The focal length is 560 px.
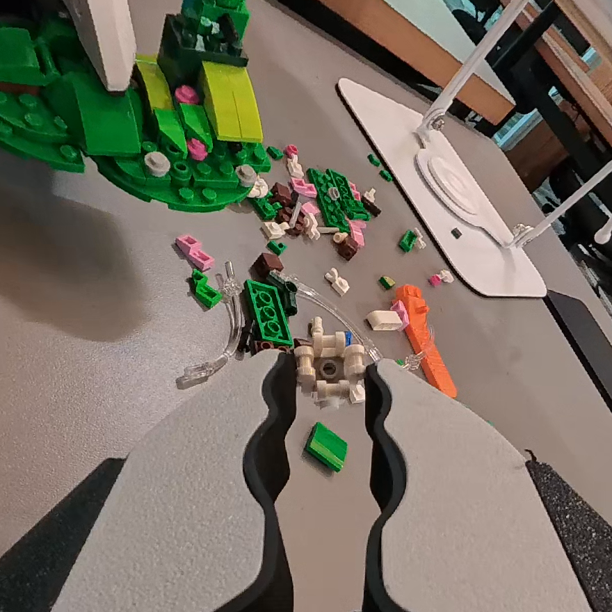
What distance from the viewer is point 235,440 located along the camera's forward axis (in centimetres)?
9.5

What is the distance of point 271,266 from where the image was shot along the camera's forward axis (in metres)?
0.263

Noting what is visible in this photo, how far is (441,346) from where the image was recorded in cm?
33.5

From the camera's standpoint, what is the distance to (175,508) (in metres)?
0.080

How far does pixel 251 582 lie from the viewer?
67 mm

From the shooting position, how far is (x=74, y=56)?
200mm

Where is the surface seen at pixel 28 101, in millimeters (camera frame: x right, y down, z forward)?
(-85, -59, 191)

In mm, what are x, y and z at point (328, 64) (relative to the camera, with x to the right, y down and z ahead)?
(21, -197, 525)

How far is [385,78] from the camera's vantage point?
618 millimetres

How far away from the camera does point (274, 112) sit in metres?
0.392

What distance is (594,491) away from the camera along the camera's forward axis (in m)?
0.343
